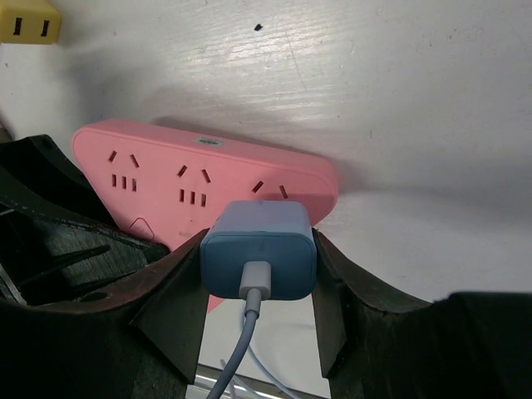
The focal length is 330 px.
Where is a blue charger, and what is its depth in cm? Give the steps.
Pixel: (270, 232)
Edges: (200, 250), (316, 250)
Apparent size = 316 - 200 = 116 px
Real size ≈ 4.2 cm
Distance from the camera = focal length * real size / apparent size = 330 * 4.2 / 116 = 11.9 cm
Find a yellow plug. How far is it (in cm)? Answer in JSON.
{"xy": [28, 21], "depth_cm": 20.8}
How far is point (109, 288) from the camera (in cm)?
8.4
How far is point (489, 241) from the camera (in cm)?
16.9
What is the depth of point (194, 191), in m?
0.18
